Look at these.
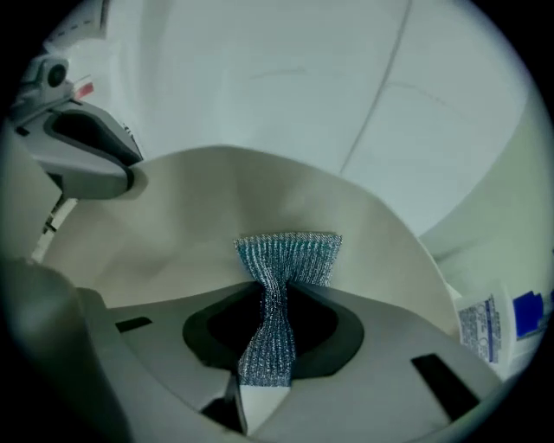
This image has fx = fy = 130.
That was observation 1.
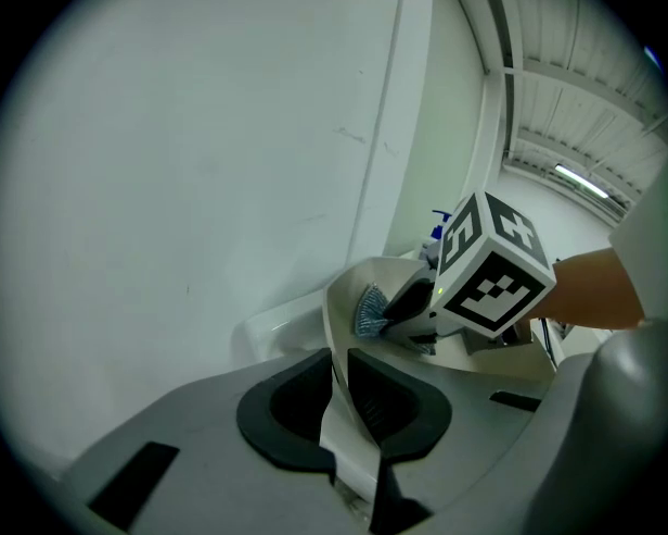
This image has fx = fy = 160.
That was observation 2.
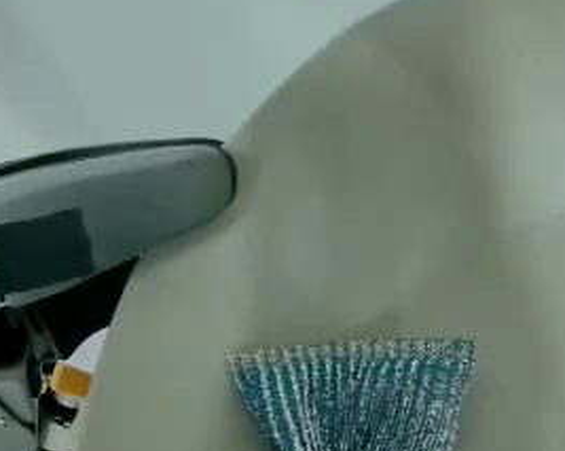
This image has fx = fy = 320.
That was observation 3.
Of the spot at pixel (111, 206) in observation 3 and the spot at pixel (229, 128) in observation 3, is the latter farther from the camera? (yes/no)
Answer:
yes
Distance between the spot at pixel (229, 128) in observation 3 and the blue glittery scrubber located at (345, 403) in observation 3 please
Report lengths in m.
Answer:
0.238 m
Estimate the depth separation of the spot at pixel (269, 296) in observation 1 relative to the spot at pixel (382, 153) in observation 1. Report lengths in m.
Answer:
0.031 m
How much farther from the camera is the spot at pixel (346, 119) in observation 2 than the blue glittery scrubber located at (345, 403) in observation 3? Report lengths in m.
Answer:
0.044 m
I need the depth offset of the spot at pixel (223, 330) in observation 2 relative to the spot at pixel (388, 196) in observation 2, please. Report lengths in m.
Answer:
-0.073 m
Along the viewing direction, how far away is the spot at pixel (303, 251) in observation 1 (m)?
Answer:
0.105 m
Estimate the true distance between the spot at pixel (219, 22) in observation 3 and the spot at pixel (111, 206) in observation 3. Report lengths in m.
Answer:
0.182 m
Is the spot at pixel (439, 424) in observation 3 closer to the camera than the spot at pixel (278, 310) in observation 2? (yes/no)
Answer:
yes
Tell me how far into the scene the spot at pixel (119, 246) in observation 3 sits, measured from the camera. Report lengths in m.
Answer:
0.081 m
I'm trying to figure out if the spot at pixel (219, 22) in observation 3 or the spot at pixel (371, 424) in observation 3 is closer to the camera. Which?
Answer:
the spot at pixel (371, 424) in observation 3
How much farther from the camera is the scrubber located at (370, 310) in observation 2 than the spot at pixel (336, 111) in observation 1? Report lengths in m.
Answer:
0.149 m
